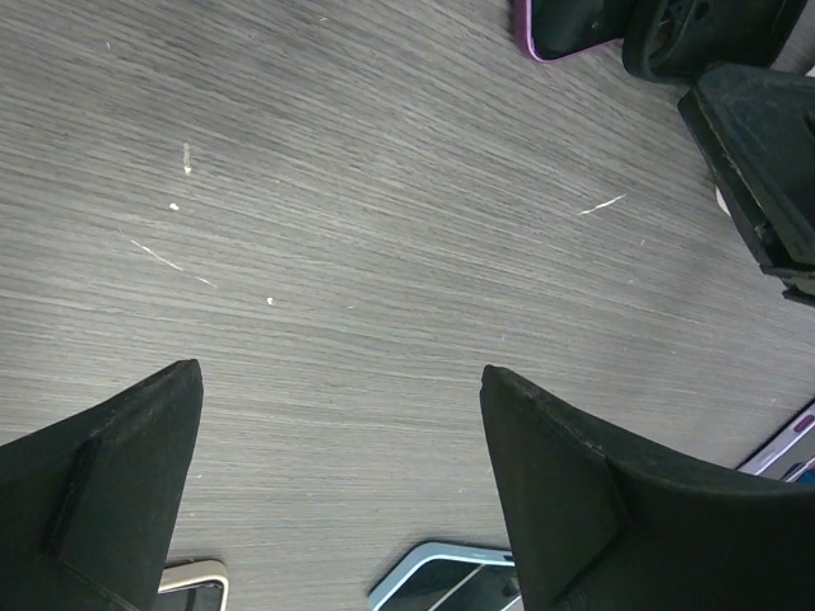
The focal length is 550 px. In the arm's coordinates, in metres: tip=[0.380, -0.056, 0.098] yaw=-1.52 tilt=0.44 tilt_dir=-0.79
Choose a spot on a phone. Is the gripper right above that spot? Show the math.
Phone: at (448, 578)
Going straight down, the gripper lands at: (270, 245)
Error right in the image ≈ 0.112 m
Error up in the image ≈ -0.296 m
Image right, in the arm's axes = (cos(yaw), sin(yaw)) = (cos(-1.52), sin(-1.52)) = (0.051, -0.999)
Image up, in the arm's axes = (-sin(yaw), cos(yaw)) = (0.999, 0.051)
Move = error right × image right + error up × image up = 0.112 × (0.051, -0.999) + (-0.296) × (0.999, 0.051) = (-0.290, -0.127) m
New position = tip + move = (0.380, -0.056) + (-0.290, -0.127) = (0.090, -0.183) m
Length of the move = √((-0.290)² + (-0.127)²) = 0.317 m
Lined up (within 0.02 m)? 0.317 ≥ 0.02, so no
